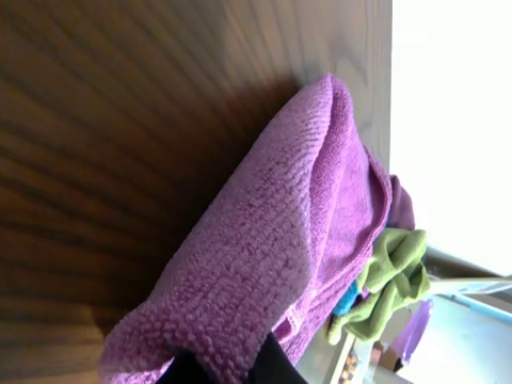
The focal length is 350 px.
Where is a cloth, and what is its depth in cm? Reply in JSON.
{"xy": [394, 275], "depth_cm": 43.1}
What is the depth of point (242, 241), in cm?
9.2
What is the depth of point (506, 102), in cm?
39.0
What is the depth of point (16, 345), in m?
0.08
